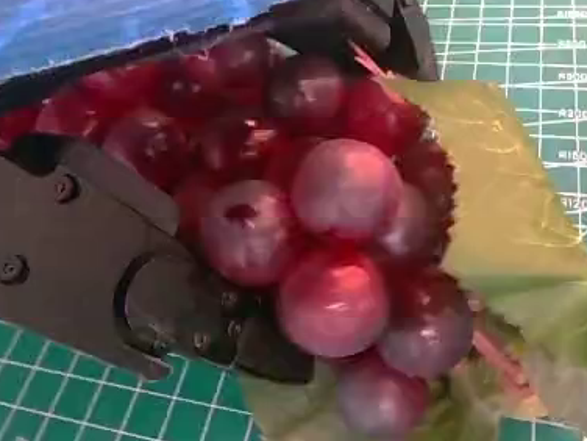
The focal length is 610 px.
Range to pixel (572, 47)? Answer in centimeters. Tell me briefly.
The estimated depth of pixel (572, 47) from the camera is 18.5 cm.
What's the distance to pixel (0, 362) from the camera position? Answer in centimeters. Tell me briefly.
The distance between the lens and pixel (0, 362) is 15.5 cm.
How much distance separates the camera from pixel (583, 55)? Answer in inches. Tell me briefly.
From the viewpoint of this photo, pixel (583, 55) is 7.2 in away.
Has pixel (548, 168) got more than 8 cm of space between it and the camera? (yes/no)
yes
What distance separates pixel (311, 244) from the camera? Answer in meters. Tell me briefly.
The z-distance from the camera to pixel (311, 244) is 0.098 m.
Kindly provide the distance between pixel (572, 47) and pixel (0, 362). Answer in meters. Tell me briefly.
From pixel (572, 47) to pixel (0, 362) it is 0.185 m.
